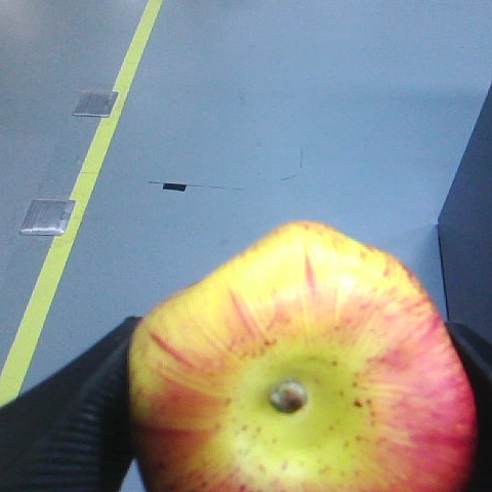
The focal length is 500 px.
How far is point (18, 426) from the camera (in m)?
0.083
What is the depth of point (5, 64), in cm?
173.4
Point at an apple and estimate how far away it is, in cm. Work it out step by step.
Position in the image: (302, 369)
Opposite edges: (129, 356), (457, 356)
Span in pixels = 457 - 129 = 328 px
Physical span ≈ 6.9 cm
Distance = focal length × physical span / span in pixels = 500 × 6.9 / 328 = 10.5 cm
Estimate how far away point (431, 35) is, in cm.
179.1
